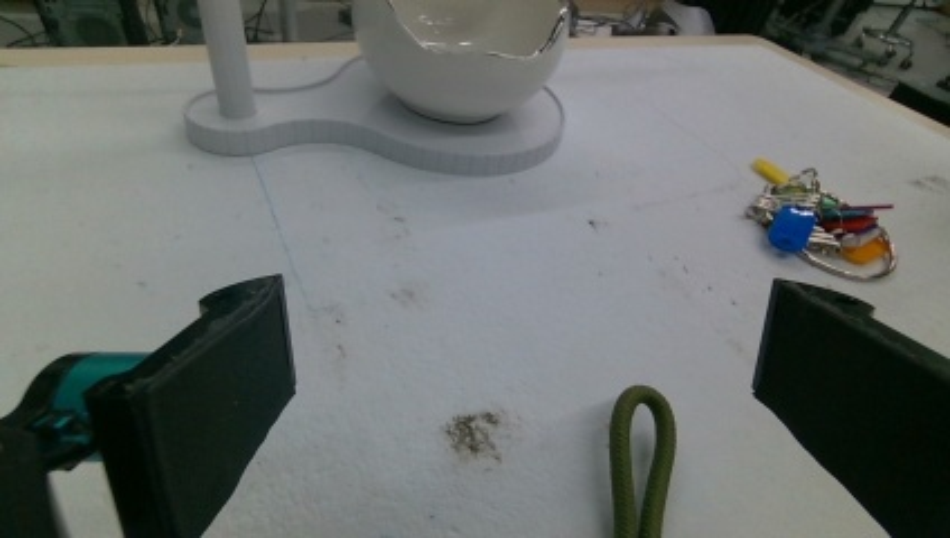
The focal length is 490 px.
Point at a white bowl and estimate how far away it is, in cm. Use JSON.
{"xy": [462, 54], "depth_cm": 26.5}
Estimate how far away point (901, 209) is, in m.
0.379
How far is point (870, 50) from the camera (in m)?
3.096
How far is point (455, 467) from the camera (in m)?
0.174
